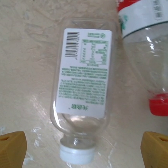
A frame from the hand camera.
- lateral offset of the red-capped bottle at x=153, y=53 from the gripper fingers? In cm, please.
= right 6.9
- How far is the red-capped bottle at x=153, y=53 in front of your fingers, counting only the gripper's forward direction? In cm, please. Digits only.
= 8.1
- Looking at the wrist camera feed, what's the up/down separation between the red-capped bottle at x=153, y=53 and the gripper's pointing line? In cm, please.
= up 3.1
